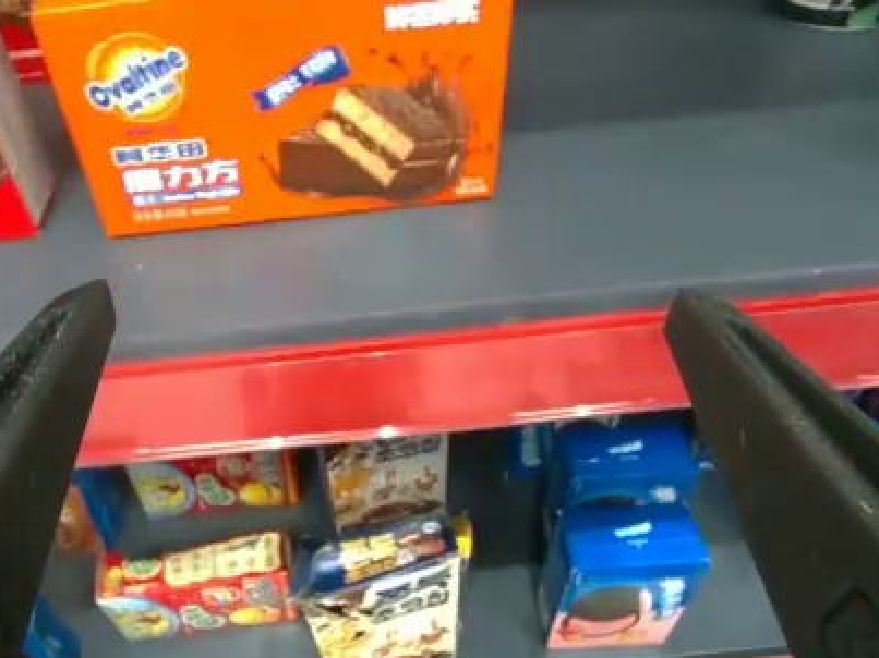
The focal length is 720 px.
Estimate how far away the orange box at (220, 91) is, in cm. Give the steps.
Real span ≈ 17.0 cm
Edge pixels: (62, 107), (504, 63)
Span in the image = √((504 − 62)² + (107 − 63)²) = 444 px
Distance from the camera = focal length × real span / span in the image = 720 × 17.0 / 444 = 27.6 cm
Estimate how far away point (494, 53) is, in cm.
27.2
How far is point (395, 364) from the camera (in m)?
0.269
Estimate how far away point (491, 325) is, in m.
0.276
